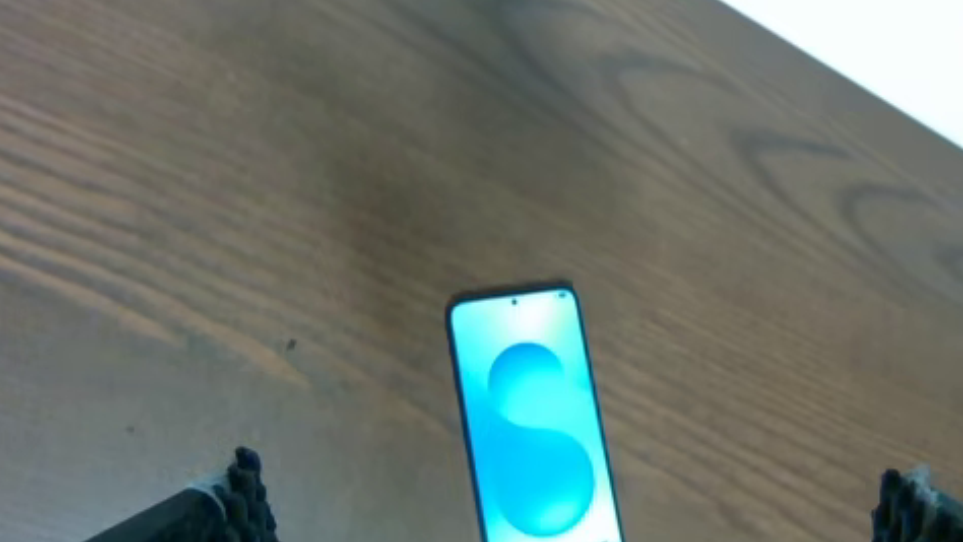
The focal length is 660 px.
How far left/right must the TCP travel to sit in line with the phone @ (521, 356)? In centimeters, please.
Measured left/right from the fingertips, the phone @ (521, 356) sits 3.1 cm to the left.
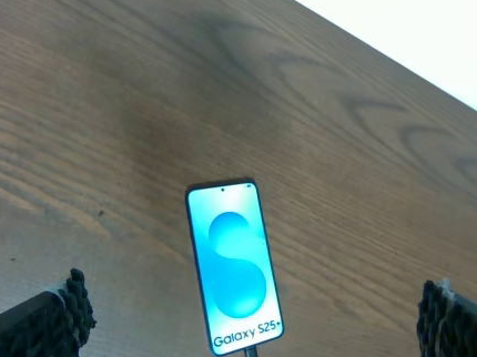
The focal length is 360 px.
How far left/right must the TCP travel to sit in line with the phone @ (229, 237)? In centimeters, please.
Measured left/right from the fingertips, the phone @ (229, 237) sits 2.8 cm to the left.
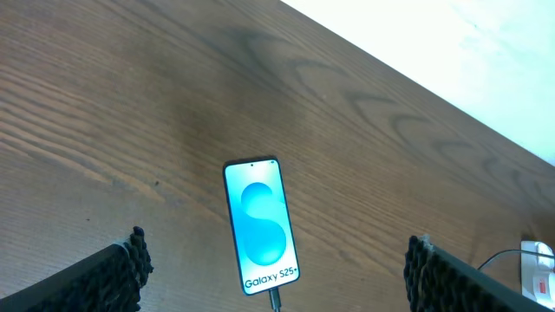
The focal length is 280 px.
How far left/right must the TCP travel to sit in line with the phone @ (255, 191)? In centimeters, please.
Measured left/right from the fingertips, the phone @ (255, 191) sits 3.1 cm to the left.
